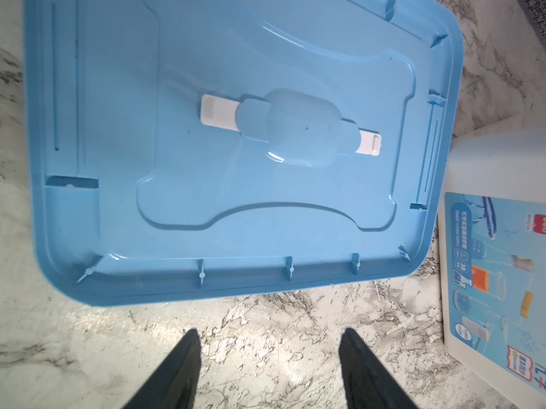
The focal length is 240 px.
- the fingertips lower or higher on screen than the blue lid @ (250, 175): Lower.
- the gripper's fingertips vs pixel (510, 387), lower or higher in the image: Higher.
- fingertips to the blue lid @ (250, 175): 4.6 inches.
